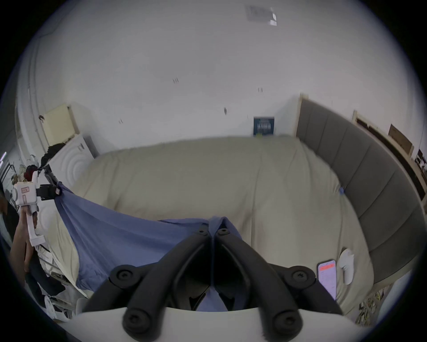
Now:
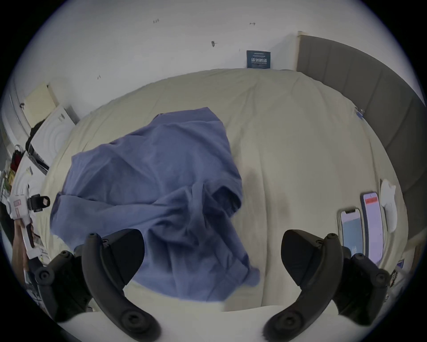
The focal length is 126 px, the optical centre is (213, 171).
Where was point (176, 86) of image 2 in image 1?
[195, 159]
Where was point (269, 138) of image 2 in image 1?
[259, 231]
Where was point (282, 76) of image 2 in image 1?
[281, 153]
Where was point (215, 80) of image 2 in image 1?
[227, 160]
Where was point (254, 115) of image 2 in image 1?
[253, 211]
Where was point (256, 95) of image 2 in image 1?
[257, 186]
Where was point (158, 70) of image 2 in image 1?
[176, 129]
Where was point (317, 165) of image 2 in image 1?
[286, 247]
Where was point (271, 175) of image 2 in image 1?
hidden
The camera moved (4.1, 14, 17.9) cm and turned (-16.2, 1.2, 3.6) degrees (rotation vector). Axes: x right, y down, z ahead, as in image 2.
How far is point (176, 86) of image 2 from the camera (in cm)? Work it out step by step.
Match in image 1: (195, 159)
Lens distortion: too large to triangulate
Estimated depth: about 48.9 cm
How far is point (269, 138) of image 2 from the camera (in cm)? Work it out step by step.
Match in image 1: (259, 231)
Lens distortion: too large to triangulate
Estimated depth: about 22.6 cm
